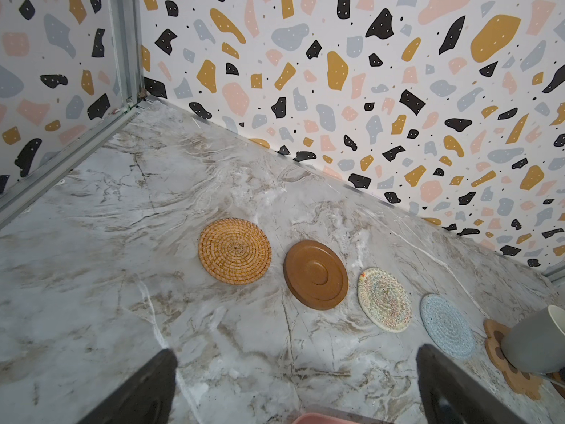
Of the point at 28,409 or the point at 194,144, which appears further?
the point at 194,144

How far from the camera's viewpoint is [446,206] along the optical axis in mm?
616

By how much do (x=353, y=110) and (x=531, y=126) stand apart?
13.79 inches

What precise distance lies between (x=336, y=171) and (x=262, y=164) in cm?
19.8

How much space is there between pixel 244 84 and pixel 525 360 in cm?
68.8

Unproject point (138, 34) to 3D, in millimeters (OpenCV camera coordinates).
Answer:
(-260, -300, 473)

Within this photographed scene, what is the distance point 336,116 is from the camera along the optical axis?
1.704 feet

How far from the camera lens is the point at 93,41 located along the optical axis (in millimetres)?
423

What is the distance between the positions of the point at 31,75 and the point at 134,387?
451 mm

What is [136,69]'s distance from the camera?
0.50m

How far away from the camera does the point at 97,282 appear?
0.28m

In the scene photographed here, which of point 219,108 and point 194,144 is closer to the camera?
point 194,144

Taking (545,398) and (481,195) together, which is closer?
(545,398)

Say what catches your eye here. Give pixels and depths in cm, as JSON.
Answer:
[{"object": "grey cup", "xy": [547, 341], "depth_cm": 35.3}, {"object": "paw coaster", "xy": [513, 371], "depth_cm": 39.9}]

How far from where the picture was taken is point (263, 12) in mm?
428

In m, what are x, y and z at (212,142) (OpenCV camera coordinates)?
(-0.139, -0.129, 0.503)

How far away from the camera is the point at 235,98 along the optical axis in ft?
1.73

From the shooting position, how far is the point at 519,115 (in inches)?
18.03
